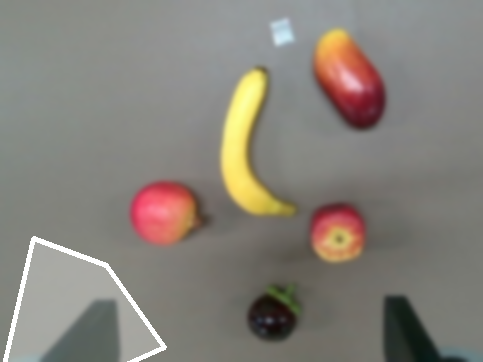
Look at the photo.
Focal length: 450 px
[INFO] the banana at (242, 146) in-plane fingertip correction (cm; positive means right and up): -3.9, 1.8
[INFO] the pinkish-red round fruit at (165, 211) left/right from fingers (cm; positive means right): -12.8
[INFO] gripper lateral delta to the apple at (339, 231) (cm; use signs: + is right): 7.6
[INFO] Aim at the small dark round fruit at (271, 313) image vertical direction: down
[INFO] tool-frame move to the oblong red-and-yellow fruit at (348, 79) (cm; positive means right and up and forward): 8.5, 9.8, 35.3
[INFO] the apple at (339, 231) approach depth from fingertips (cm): 35.1
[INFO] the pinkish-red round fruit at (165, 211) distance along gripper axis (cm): 36.1
